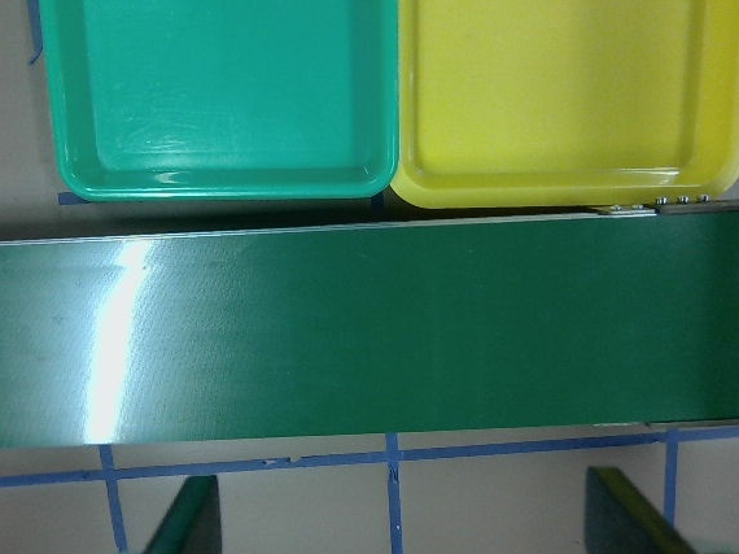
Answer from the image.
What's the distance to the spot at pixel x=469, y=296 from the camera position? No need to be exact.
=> 42 cm
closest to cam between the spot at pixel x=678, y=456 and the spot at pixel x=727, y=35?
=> the spot at pixel x=727, y=35
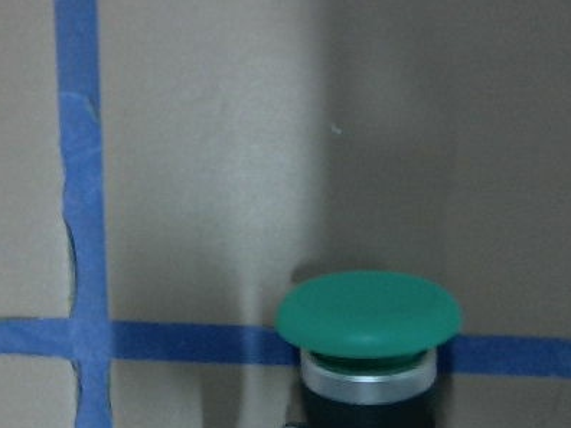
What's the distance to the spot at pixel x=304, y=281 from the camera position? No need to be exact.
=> 16 cm
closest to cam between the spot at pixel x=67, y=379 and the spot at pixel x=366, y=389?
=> the spot at pixel x=366, y=389
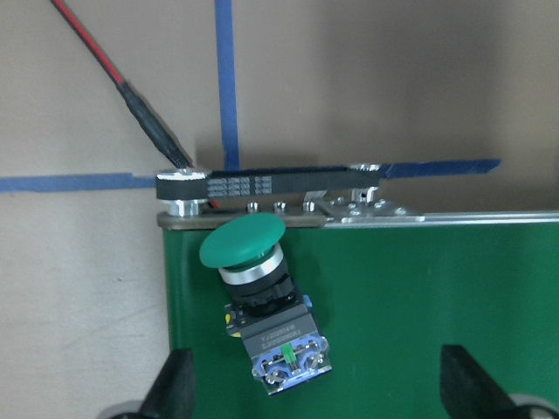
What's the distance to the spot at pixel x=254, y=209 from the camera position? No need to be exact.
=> 20 cm
